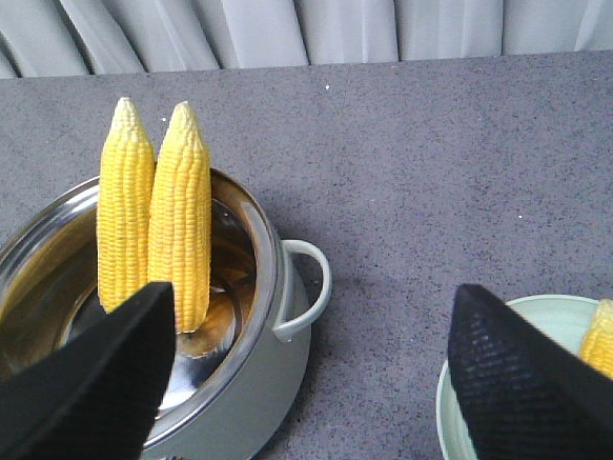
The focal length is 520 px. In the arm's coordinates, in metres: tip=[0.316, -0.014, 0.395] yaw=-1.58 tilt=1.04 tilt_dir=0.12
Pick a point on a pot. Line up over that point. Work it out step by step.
Pot: pixel (239, 370)
Going straight down, the gripper lands: below the image
Error right in the image ≈ -0.088 m
Error up in the image ≈ 0.061 m
Image right, in the arm's axes = (cos(yaw), sin(yaw)) = (cos(-1.58), sin(-1.58)) = (-0.009, -1.000)
Image up, in the arm's axes = (-sin(yaw), cos(yaw)) = (1.000, -0.009)
Move = error right × image right + error up × image up = -0.088 × (-0.009, -1.000) + 0.061 × (1.000, -0.009) = (0.062, 0.087) m
Target = tip + move = (0.316, -0.014) + (0.062, 0.087) = (0.378, 0.073) m
Distance to move = √(0.062² + 0.087²) = 0.107 m
Lined up before the move (within 0.02 m)? 0.107 ≥ 0.02, so no
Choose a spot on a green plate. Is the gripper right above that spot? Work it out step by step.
Green plate: pixel (562, 317)
Going straight down, the gripper lands: below the image
Error right in the image ≈ 0.140 m
Error up in the image ≈ 0.130 m
Image right, in the arm's axes = (cos(yaw), sin(yaw)) = (cos(-1.58), sin(-1.58)) = (-0.009, -1.000)
Image up, in the arm's axes = (-sin(yaw), cos(yaw)) = (1.000, -0.009)
Move = error right × image right + error up × image up = 0.140 × (-0.009, -1.000) + 0.130 × (1.000, -0.009) = (0.129, -0.141) m
Target = tip + move = (0.316, -0.014) + (0.129, -0.141) = (0.445, -0.155) m
Distance to move = √(0.129² + (-0.141)²) = 0.191 m
Lined up (within 0.02 m)? 0.191 ≥ 0.02, so no
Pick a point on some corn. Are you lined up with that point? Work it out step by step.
Corn: pixel (126, 159)
Going straight down, the gripper lands: below the image
Error right in the image ≈ -0.180 m
Error up in the image ≈ 0.215 m
Image right, in the arm's axes = (cos(yaw), sin(yaw)) = (cos(-1.58), sin(-1.58)) = (-0.009, -1.000)
Image up, in the arm's axes = (-sin(yaw), cos(yaw)) = (1.000, -0.009)
Move = error right × image right + error up × image up = -0.180 × (-0.009, -1.000) + 0.215 × (1.000, -0.009) = (0.217, 0.178) m
Target = tip + move = (0.316, -0.014) + (0.217, 0.178) = (0.533, 0.164) m
Distance to move = √(0.217² + 0.178²) = 0.281 m
Lined up (within 0.02 m)? 0.281 ≥ 0.02, so no
